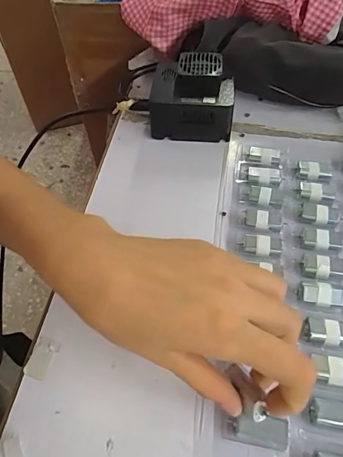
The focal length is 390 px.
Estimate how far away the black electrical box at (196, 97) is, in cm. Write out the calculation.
Edge pixels: (194, 52), (194, 142)
Real span ≈ 8.7 cm
Span in pixels = 142 - 52 = 90 px
Distance = focal length × real span / span in pixels = 390 × 8.7 / 90 = 37.7 cm
